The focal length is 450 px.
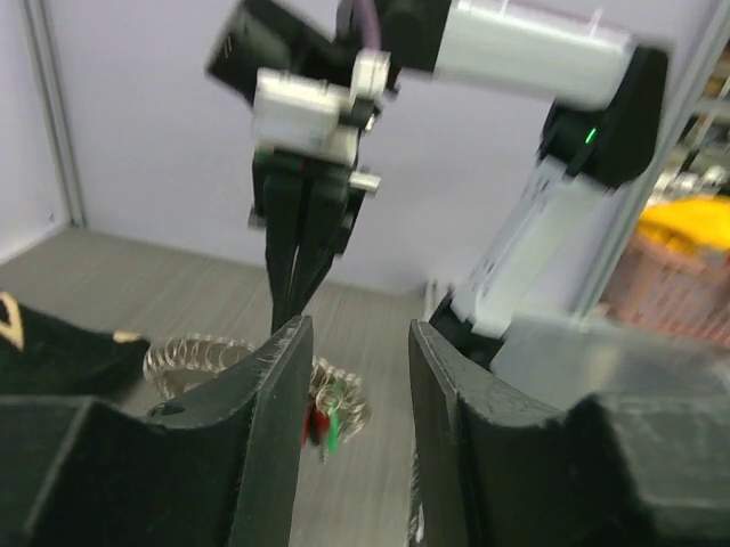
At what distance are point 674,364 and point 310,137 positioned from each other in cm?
82.2

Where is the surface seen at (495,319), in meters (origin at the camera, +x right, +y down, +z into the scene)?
(0.148, 0.050, 0.507)

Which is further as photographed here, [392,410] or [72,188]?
[72,188]

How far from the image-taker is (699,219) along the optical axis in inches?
31.98

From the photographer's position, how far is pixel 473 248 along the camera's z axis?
83.9 cm

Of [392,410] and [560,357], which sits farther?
[560,357]

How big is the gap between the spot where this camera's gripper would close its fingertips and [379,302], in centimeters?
65.5

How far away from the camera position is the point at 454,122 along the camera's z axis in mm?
733

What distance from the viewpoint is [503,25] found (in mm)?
325

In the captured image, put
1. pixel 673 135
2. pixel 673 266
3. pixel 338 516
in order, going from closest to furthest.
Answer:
pixel 338 516, pixel 673 135, pixel 673 266

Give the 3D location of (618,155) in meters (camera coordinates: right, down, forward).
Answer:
(0.231, -0.110, 0.404)

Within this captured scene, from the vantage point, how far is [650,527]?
1.17 inches

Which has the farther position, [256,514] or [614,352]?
[614,352]

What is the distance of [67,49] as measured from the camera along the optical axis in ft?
2.472

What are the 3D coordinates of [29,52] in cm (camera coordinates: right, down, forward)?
(-56.0, -37.1, 73.7)

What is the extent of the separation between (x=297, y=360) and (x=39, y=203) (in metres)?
0.935

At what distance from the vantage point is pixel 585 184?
42.9 cm

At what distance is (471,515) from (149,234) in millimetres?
963

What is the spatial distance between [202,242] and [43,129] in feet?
1.101

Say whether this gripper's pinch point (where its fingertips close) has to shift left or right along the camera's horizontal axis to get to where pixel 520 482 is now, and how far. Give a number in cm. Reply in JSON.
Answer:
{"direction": "right", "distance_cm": 2.0}

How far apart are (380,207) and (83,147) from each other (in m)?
0.573

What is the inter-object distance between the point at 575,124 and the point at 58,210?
923 millimetres

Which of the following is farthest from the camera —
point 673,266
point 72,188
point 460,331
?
point 72,188

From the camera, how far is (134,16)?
715mm

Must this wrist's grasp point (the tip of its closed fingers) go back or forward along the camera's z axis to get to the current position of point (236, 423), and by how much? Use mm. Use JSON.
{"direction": "back", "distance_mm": 85}

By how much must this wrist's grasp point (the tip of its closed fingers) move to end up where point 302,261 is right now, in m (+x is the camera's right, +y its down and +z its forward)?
(-0.039, -0.026, 0.147)

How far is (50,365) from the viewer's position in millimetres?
434
